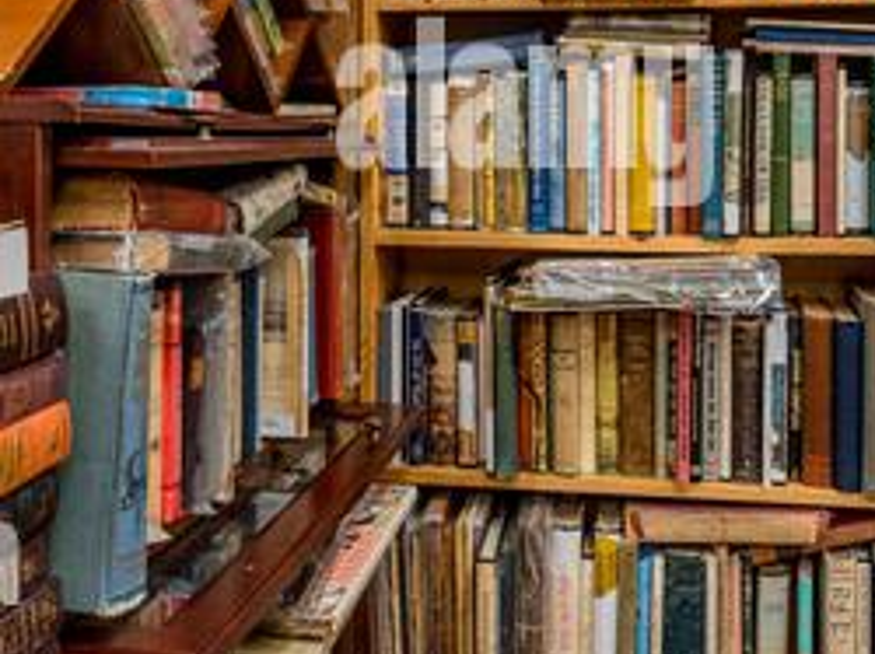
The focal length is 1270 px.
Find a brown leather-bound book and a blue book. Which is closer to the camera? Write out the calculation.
Brown leather-bound book: at (817, 393), depth ≈ 153.0 cm
Blue book: at (106, 445), depth ≈ 92.4 cm
Depths: 92.4 < 153.0
Answer: blue book
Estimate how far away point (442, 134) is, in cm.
159.1
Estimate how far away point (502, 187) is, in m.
1.575
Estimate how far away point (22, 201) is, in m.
0.915
